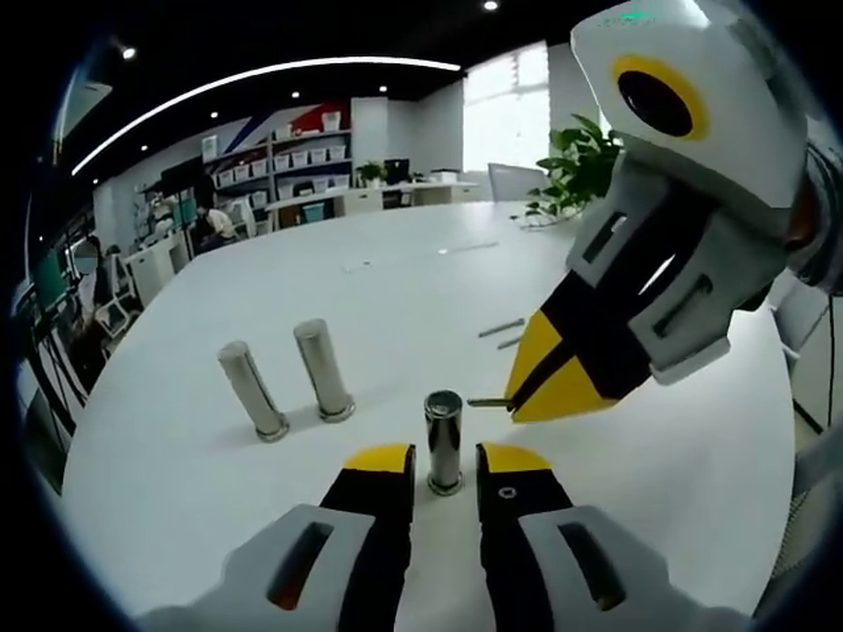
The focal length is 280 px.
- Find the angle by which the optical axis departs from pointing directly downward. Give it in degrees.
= 61
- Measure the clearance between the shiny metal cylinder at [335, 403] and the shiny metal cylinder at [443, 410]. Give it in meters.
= 0.070
